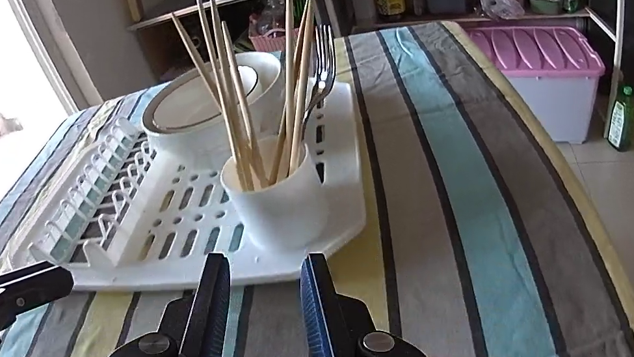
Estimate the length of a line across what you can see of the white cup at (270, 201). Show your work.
Actual size ≈ 6.5 cm
Opposite edges: (235, 208), (324, 192)
Size in pixels = √((324 - 235)² + (208 - 192)²) = 90 px
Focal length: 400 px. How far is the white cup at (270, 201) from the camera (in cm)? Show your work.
Depth = focal length × actual size / size in pixels = 400 × 6.5 / 90 = 28.9 cm
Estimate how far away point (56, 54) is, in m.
1.21
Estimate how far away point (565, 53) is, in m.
1.02
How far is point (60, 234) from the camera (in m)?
0.41
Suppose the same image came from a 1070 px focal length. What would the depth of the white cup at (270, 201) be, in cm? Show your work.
Depth = focal length × actual size / size in pixels = 1070 × 6.5 / 90 = 77.3 cm
